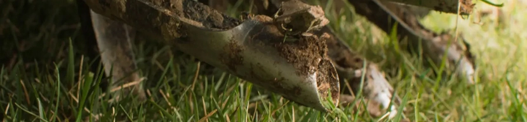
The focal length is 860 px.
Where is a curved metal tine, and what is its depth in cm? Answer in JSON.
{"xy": [117, 56], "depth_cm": 36.2}
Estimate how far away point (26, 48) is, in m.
0.413
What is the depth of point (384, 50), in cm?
47.6
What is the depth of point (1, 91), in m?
0.352
